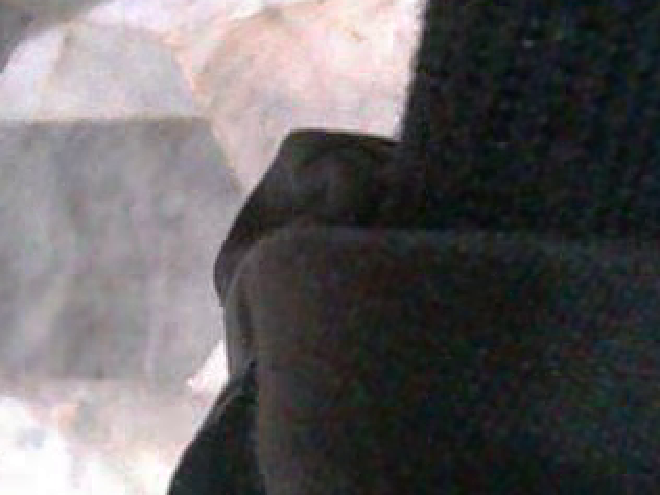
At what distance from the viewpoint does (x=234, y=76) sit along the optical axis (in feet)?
3.032

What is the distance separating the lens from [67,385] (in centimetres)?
91.5

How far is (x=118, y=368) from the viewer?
901mm

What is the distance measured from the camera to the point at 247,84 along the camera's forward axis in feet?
3.012

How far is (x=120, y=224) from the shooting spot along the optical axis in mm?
933

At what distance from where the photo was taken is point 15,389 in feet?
3.066

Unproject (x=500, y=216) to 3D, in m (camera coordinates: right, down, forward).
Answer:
(0.012, -0.002, 0.059)

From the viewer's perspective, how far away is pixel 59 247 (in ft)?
3.120

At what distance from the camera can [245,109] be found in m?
0.912

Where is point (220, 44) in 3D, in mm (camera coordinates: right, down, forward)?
(-123, -225, 937)

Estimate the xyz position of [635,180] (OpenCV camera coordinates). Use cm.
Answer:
(2.1, -0.5, 5.9)

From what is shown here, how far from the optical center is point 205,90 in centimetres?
93.2
